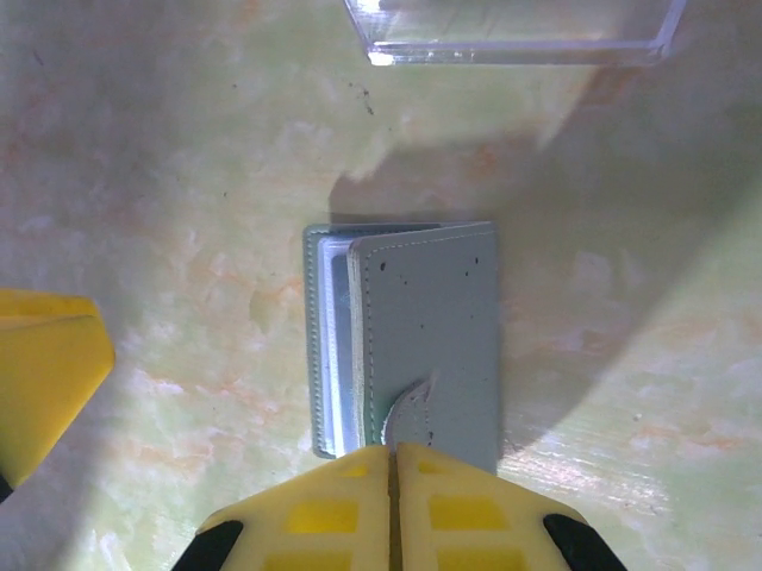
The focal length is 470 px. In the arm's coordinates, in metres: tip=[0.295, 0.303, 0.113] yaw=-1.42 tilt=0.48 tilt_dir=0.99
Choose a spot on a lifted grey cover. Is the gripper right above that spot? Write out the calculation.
Lifted grey cover: at (423, 334)
Going straight down, the gripper lands at: (451, 389)
Error right in the picture ≈ -0.005 m
Error up in the picture ≈ 0.018 m
Picture right, in the arm's axes = (cos(yaw), sin(yaw)) = (cos(-1.42), sin(-1.42)) = (0.150, -0.989)
Picture up, in the arm's axes = (-sin(yaw), cos(yaw)) = (0.989, 0.150)
Move = error right · picture right + error up · picture up = -0.005 · (0.150, -0.989) + 0.018 · (0.989, 0.150) = (0.017, 0.008) m
Goal = tip + move = (0.295, 0.303) + (0.017, 0.008) = (0.312, 0.311) m
Distance to move = √(0.017² + 0.008²) = 0.019 m
Lined up (within 0.02 m)? 0.019 < 0.02, so yes
